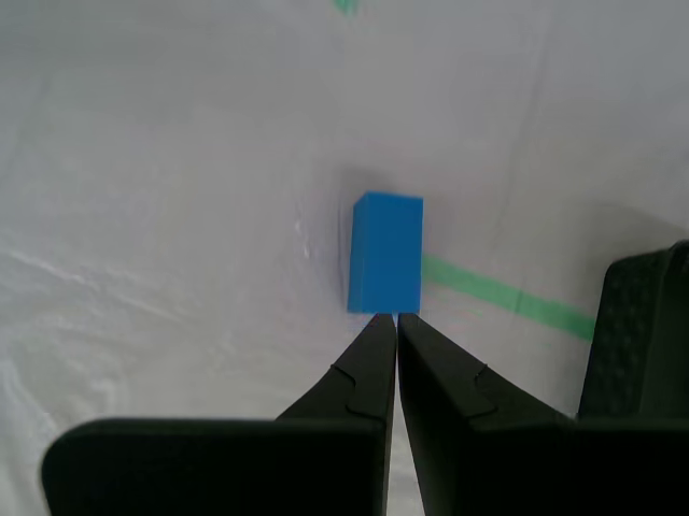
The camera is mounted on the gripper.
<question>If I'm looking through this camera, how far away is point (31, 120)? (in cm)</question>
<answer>27.5</answer>
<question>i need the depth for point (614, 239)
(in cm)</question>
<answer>35.4</answer>
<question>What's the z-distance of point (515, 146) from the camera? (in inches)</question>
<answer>13.6</answer>
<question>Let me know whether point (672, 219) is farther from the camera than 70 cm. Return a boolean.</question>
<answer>false</answer>
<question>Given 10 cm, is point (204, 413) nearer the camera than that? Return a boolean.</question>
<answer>false</answer>
